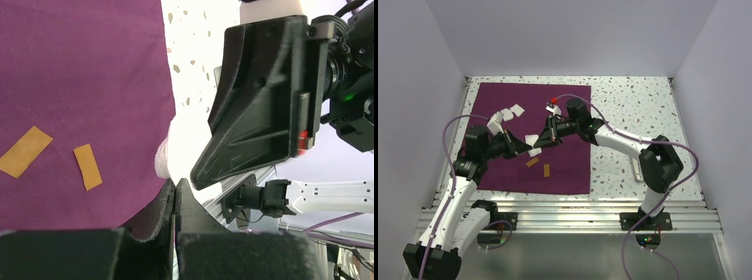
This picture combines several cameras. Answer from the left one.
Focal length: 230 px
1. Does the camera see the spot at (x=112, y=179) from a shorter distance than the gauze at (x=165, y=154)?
no
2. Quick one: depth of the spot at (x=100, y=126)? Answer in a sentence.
The spot at (x=100, y=126) sits 32.3 centimetres from the camera.
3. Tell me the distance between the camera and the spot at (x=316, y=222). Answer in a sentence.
The spot at (x=316, y=222) is at a depth of 78.6 centimetres.
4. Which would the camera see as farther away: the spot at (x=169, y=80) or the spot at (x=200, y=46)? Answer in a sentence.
Seen from the camera, of the spot at (x=169, y=80) and the spot at (x=200, y=46) the further one is the spot at (x=200, y=46).
